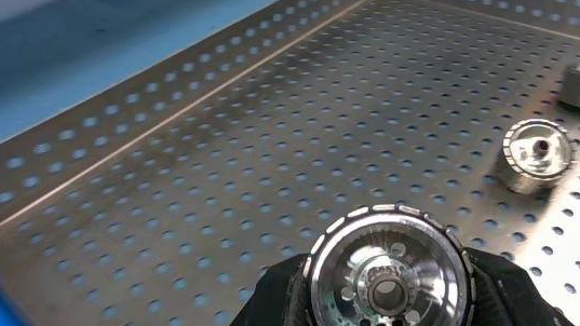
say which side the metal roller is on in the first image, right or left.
Right.
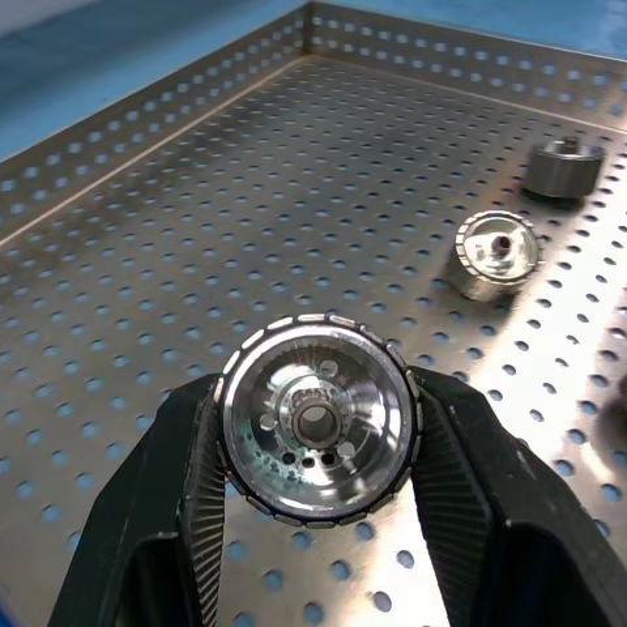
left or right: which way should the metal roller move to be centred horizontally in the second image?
Left.
